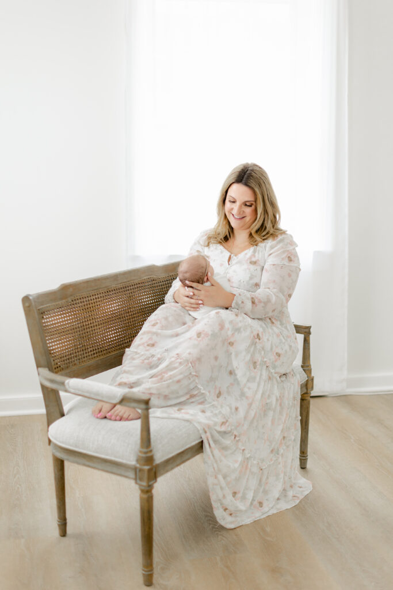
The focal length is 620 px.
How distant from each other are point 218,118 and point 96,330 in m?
1.54

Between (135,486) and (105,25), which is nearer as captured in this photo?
(135,486)

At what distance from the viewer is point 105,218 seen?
11.2 ft

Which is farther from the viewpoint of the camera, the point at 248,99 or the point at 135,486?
the point at 248,99

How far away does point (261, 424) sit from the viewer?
2398 mm

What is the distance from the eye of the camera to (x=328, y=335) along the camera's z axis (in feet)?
12.1

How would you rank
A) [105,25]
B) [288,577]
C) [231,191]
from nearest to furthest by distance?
[288,577] → [231,191] → [105,25]

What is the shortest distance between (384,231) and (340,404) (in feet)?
3.51

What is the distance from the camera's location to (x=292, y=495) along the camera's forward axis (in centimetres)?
253

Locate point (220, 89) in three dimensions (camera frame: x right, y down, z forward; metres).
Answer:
(0.13, -1.12, 3.38)

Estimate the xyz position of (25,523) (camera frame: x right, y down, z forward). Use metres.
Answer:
(-0.66, 0.88, 2.40)

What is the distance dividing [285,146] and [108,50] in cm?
108

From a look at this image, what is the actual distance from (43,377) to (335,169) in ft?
7.08

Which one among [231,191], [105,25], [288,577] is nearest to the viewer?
[288,577]

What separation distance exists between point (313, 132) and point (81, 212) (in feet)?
4.49

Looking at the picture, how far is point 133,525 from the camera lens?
240cm

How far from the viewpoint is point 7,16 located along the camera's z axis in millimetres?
3162

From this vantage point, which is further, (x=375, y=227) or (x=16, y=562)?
(x=375, y=227)

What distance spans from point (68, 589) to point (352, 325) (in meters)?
2.41

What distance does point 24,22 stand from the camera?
10.4 feet

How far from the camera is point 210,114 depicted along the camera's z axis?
3.38 m

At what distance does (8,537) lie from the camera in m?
2.30

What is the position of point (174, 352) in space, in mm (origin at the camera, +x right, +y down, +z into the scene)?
(-81, 210, 2254)
